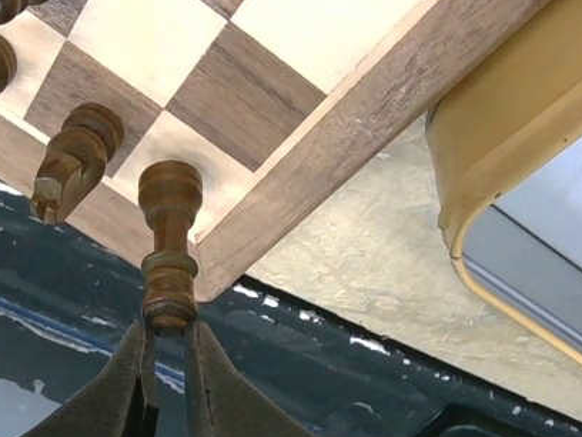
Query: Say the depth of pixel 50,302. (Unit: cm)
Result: Maybe 24.3 cm.
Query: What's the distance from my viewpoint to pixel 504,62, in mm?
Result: It's roughly 161 mm from the lens.
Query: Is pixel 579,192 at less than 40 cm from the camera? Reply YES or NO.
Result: YES
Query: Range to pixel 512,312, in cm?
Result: Its depth is about 15.7 cm.
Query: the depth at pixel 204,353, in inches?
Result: 4.5 in from the camera.
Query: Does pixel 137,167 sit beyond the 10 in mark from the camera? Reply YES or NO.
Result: NO
